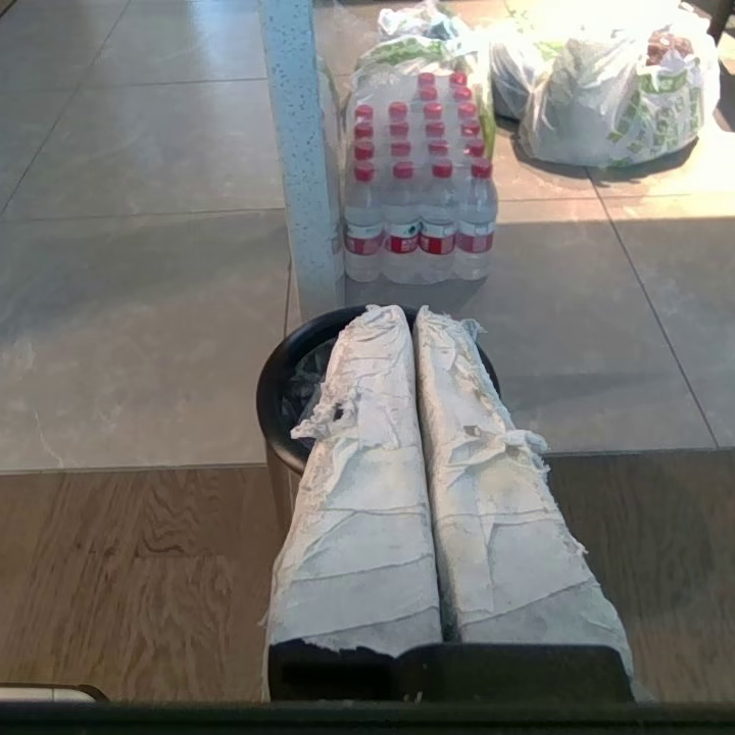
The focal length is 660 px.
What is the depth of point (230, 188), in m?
1.385
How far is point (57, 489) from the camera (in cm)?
90.0
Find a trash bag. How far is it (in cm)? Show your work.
Location: (628, 88)
Opposite edges: (524, 110), (718, 75)
Span in the image = √((718 - 524)² + (110 - 75)²) = 197 px
Real span ≈ 38.8 cm
Depth = focal length × real span / span in the image = 660 × 38.8 / 197 = 130.0 cm
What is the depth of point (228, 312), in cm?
112.1
